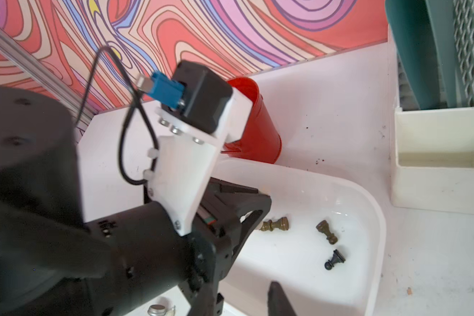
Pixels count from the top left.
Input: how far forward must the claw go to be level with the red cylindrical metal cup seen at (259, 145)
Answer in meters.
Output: About 0.275 m.
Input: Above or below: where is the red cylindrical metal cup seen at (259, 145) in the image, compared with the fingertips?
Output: Above.
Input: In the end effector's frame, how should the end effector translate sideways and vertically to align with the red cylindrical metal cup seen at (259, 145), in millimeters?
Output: Right by 24 mm, then down by 61 mm.
